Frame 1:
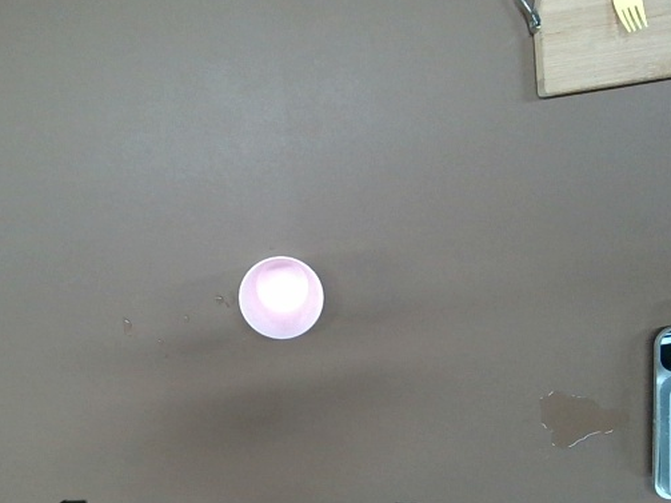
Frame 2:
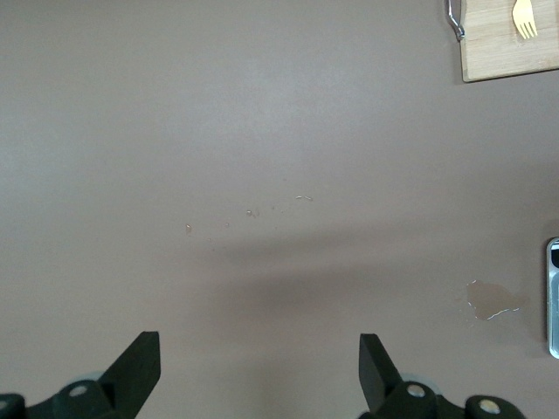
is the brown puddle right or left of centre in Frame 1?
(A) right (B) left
(A) right
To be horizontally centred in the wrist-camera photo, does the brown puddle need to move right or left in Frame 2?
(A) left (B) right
(A) left
